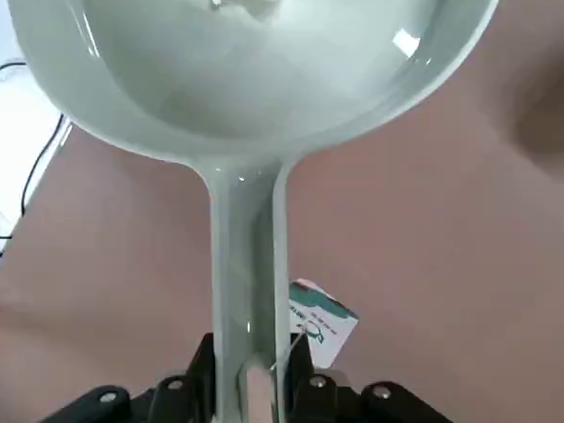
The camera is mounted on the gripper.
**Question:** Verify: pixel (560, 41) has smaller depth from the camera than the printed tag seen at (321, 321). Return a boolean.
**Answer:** True

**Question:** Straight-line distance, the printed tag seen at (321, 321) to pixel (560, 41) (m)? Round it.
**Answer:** 0.41 m

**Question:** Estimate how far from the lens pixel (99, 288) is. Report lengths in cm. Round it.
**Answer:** 60 cm

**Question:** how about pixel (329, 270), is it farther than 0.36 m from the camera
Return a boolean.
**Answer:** True

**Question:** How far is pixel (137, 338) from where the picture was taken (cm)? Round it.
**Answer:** 59 cm

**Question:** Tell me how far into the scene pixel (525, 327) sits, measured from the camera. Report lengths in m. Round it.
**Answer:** 0.42 m

